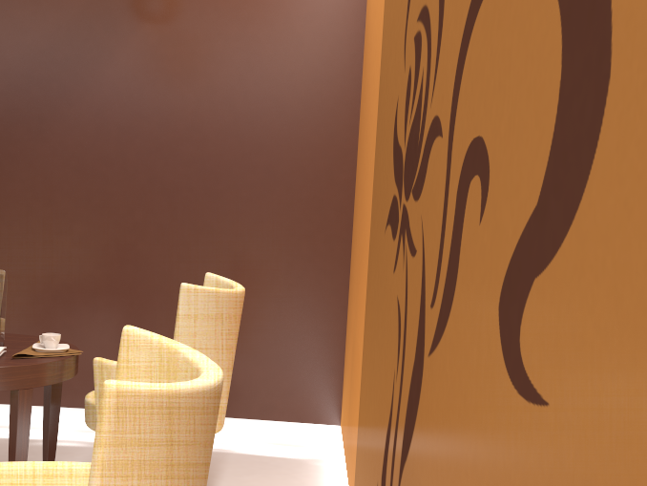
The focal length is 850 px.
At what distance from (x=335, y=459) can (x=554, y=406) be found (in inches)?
158

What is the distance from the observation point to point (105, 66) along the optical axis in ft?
16.1

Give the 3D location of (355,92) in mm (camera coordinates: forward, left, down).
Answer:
(4977, -186, -886)

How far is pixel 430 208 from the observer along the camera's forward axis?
172 centimetres

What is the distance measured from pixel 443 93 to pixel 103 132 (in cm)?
364

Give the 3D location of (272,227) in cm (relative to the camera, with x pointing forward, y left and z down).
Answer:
(499, 30, -9)

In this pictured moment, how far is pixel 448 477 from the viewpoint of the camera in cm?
135

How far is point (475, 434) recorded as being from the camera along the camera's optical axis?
1.15 m

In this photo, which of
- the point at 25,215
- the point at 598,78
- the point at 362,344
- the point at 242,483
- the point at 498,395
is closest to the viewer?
the point at 598,78

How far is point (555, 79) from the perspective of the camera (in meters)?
0.87

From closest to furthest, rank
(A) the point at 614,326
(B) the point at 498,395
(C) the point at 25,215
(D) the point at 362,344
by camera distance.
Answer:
(A) the point at 614,326
(B) the point at 498,395
(D) the point at 362,344
(C) the point at 25,215

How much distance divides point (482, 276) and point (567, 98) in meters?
0.39

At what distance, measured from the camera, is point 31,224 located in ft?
16.1

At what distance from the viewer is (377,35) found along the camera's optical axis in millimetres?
3789

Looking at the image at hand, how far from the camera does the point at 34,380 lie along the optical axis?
128 inches

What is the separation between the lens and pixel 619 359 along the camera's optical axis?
649mm

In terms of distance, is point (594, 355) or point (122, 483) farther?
point (122, 483)

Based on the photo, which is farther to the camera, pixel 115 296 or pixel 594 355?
pixel 115 296

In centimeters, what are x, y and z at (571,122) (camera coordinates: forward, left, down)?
(81, -23, -11)

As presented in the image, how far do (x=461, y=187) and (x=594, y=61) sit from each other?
2.09ft

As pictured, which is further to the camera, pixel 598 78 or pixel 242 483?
pixel 242 483

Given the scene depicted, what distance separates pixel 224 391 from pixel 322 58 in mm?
2194

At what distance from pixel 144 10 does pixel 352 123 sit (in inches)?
55.1
